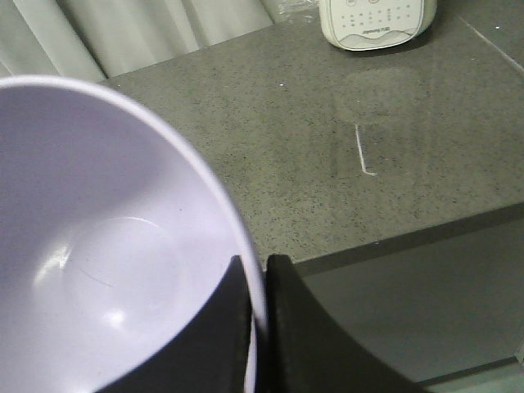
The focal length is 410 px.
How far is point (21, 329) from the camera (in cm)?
15.7
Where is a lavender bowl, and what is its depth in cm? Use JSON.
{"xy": [98, 254], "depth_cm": 16.6}
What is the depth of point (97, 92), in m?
0.12
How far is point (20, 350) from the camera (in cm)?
15.5
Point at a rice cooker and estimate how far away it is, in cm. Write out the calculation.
Pixel: (377, 20)
Edges: (321, 25), (429, 25)
Size in the image = 429 - 321 = 108 px
Physical size: about 18.6 cm
Distance from the camera = focal length * physical size / size in the image = 410 * 18.6 / 108 = 70.6 cm
